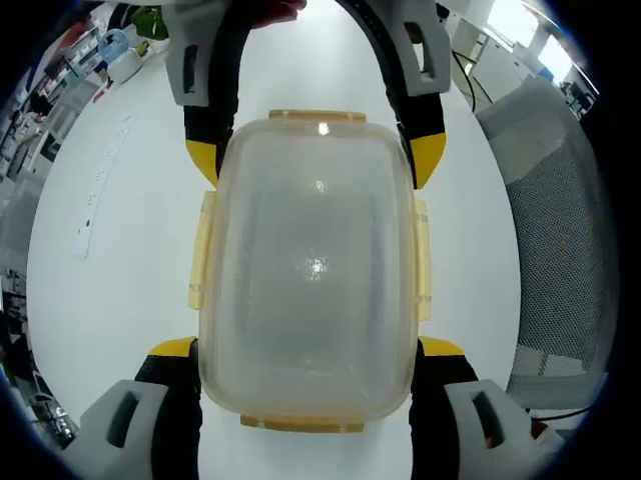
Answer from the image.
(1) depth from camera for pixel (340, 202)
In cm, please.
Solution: 14.1 cm
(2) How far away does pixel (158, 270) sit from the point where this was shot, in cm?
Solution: 16.7 cm
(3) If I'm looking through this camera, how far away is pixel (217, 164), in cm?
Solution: 12.4 cm
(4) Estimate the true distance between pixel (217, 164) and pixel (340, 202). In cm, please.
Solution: 8.7 cm
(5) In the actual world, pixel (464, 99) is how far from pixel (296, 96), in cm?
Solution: 28.3 cm
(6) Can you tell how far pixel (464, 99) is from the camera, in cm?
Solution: 22.8 cm
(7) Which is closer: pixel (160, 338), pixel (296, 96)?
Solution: pixel (160, 338)
